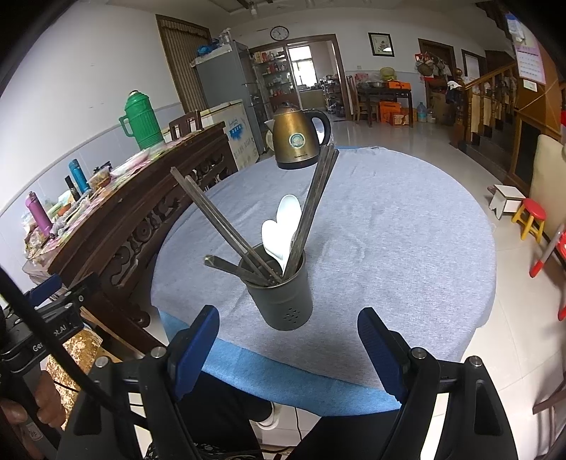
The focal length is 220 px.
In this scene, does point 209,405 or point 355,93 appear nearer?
point 209,405

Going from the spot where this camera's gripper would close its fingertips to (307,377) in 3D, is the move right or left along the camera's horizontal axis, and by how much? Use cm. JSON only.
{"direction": "right", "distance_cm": 2.5}

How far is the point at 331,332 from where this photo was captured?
0.884 ft

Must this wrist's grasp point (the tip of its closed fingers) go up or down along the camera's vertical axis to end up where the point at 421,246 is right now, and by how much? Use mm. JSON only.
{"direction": "up", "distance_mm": 41}

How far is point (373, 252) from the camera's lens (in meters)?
0.355

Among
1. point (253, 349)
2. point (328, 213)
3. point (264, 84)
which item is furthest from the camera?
point (264, 84)

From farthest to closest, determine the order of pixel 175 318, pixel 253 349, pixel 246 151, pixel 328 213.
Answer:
1. pixel 246 151
2. pixel 328 213
3. pixel 175 318
4. pixel 253 349

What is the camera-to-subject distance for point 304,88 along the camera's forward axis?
3828mm

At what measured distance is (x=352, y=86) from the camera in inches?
128.67

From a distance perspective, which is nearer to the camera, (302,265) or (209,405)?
(302,265)

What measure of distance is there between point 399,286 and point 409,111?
425.8cm

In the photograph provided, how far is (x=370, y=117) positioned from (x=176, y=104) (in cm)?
330.7

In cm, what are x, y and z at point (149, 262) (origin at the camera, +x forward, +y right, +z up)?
(52.8, -38.7, -3.8)

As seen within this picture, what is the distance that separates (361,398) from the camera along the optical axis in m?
0.196

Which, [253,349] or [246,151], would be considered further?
[246,151]

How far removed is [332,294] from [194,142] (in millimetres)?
756

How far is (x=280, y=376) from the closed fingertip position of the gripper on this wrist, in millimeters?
163

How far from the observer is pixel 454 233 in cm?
33.8

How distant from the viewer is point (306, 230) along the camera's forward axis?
0.787 feet

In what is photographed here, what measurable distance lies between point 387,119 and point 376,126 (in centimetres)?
44.8

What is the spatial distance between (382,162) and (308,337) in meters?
0.599

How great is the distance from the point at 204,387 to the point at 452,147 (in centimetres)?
352.1

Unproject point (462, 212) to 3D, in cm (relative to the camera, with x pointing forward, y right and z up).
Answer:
(37.3, 40.3, 8.3)

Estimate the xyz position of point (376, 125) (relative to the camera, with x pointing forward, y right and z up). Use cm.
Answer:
(328.1, 166.5, 228.3)

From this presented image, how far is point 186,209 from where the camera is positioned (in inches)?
26.05

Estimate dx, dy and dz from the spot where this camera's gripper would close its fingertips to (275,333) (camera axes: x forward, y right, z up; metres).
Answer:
(0.156, -0.016, -0.080)

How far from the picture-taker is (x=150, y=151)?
2.233ft
